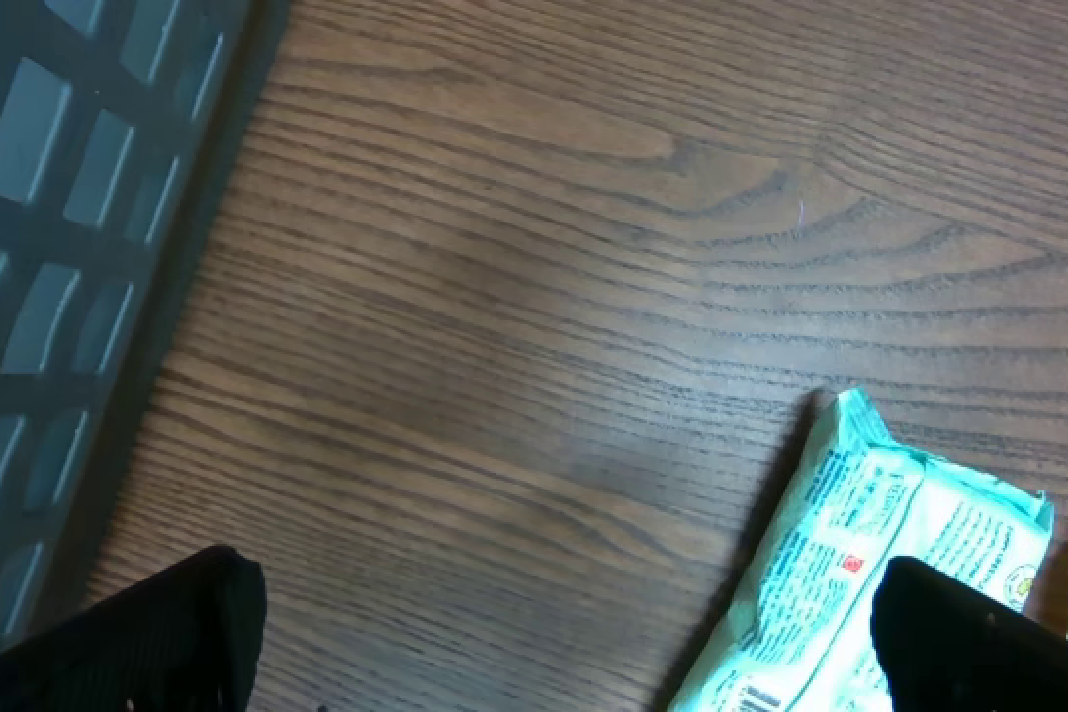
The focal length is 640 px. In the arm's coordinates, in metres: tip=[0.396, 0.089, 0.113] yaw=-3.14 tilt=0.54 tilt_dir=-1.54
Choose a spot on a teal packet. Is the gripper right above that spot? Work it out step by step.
Teal packet: at (883, 503)
Going straight down, the gripper lands at: (563, 488)
Error right in the picture ≈ 0.091 m
Error up in the picture ≈ 0.001 m
Picture right, in the arm's axes = (cos(yaw), sin(yaw)) = (cos(-3.14), sin(-3.14)) = (-1.000, -0.002)
Picture up, in the arm's axes = (-sin(yaw), cos(yaw)) = (0.002, -1.000)
Move = error right × picture right + error up × picture up = 0.091 × (-1.000, -0.002) + 0.001 × (0.002, -1.000) = (-0.091, -0.001) m
New position = tip + move = (0.396, 0.089) + (-0.091, -0.001) = (0.305, 0.088) m
Distance to move = √((-0.091)² + (-0.001)²) = 0.091 m
Lined up (within 0.02 m)? 0.091 ≥ 0.02, so no
